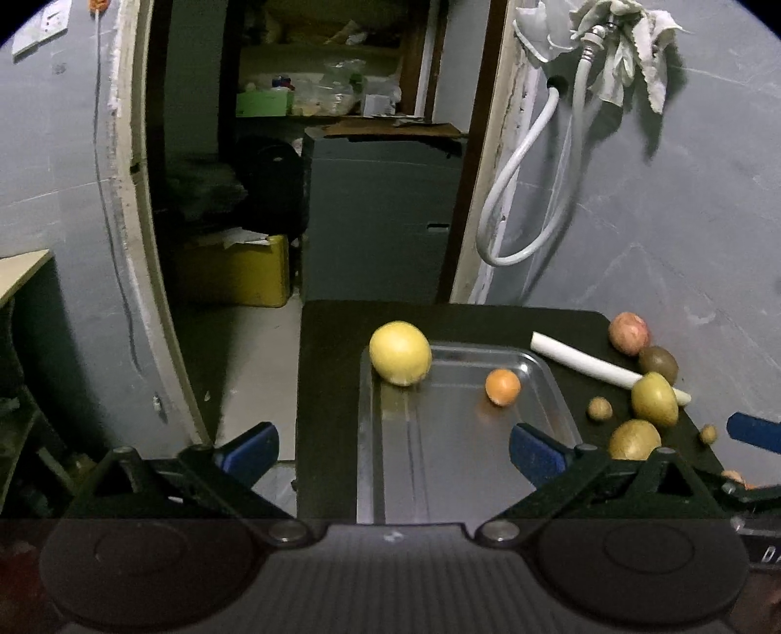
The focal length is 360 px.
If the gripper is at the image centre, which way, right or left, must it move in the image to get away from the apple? Left.
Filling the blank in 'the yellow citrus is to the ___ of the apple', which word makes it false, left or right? Right.
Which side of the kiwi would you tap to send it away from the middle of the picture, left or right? Left.
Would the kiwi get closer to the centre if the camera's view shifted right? Yes.
